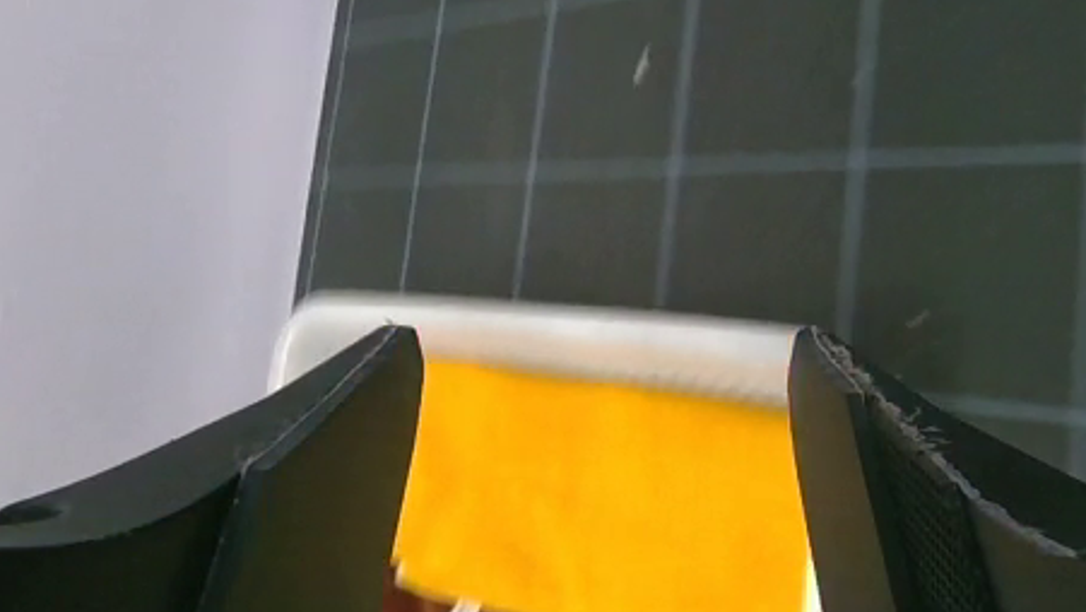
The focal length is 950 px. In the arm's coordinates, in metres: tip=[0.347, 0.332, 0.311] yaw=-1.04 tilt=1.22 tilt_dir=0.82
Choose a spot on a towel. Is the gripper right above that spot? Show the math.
Towel: pixel (627, 519)
Going straight down, the gripper lands at: (1060, 438)
Gap right in the picture ≈ -0.177 m
Gap up in the picture ≈ -0.033 m
Picture right, in the arm's axes = (cos(yaw), sin(yaw)) = (cos(-1.04), sin(-1.04)) = (0.506, -0.862)
Picture up, in the arm's axes = (-sin(yaw), cos(yaw)) = (0.862, 0.506)
Move = gap right · picture right + gap up · picture up = -0.177 · (0.506, -0.862) + (-0.033) · (0.862, 0.506) = (-0.118, 0.136) m
Target = tip + move = (0.347, 0.332) + (-0.118, 0.136) = (0.229, 0.468) m
Length of the move = √((-0.118)² + 0.136²) = 0.180 m
Lined up (within 0.02 m)? 0.180 ≥ 0.02, so no
